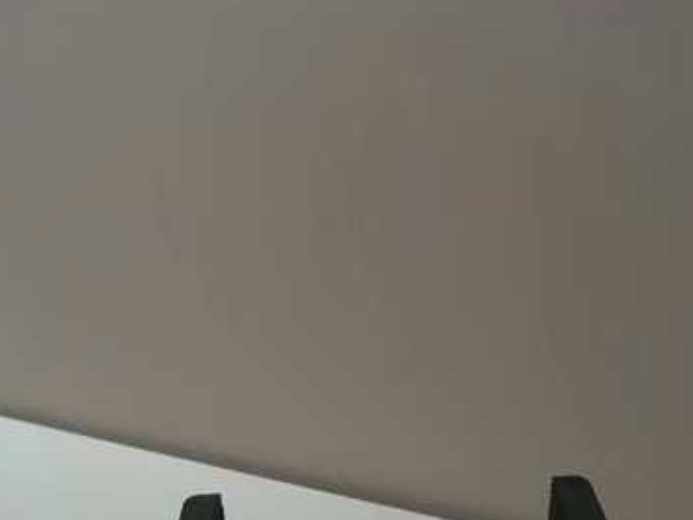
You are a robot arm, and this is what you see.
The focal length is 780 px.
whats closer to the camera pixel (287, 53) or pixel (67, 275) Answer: Pixel (287, 53).
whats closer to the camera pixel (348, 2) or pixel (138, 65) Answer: Pixel (348, 2).
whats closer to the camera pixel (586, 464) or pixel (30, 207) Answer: Pixel (586, 464).
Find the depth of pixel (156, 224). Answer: 48 cm.
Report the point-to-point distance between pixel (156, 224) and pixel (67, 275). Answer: 9 cm.
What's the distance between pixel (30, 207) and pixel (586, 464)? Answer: 38 cm.
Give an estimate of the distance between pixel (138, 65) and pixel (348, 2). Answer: 13 cm.
